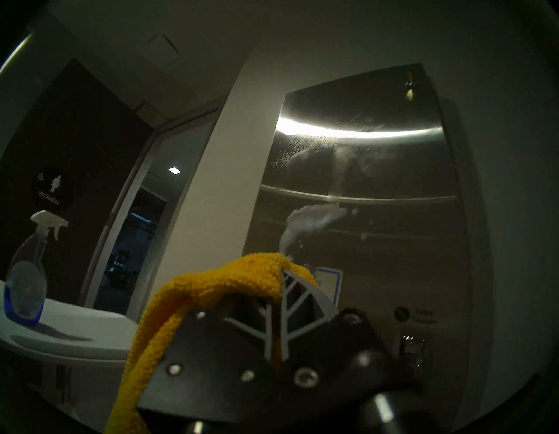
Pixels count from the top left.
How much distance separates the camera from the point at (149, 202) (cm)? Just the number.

400.3

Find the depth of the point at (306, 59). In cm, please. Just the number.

62.3

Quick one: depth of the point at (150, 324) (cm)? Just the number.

8.1

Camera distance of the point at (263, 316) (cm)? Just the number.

8.1

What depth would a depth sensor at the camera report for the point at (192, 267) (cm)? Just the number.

46.2

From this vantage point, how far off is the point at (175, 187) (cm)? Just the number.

363.3

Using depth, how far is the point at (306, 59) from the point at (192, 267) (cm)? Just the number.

69.2

